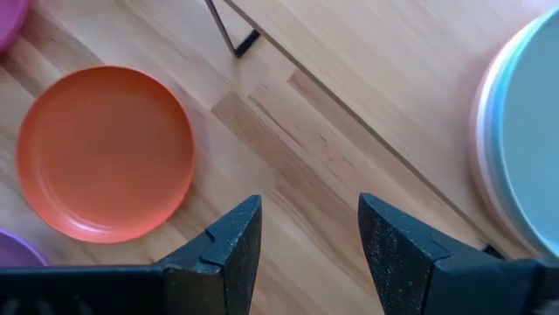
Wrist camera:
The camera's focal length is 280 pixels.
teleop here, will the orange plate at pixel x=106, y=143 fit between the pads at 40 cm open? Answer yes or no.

Yes

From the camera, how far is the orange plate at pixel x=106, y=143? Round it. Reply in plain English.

The camera is separated from the orange plate at pixel x=106, y=143 by 34 cm.

